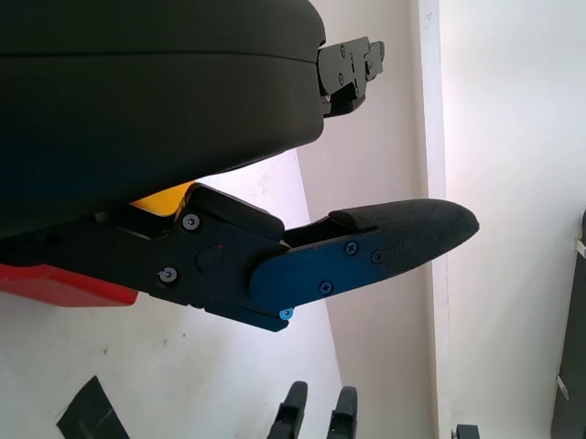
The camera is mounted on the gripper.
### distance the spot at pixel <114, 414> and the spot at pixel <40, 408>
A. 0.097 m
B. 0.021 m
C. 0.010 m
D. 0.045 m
D

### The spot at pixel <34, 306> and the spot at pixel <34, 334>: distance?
0.012 m.

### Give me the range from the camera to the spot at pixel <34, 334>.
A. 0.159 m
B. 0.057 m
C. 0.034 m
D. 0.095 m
A

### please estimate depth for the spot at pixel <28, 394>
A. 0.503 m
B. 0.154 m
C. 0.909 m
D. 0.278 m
B

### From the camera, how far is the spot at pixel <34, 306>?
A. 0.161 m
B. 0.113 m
A

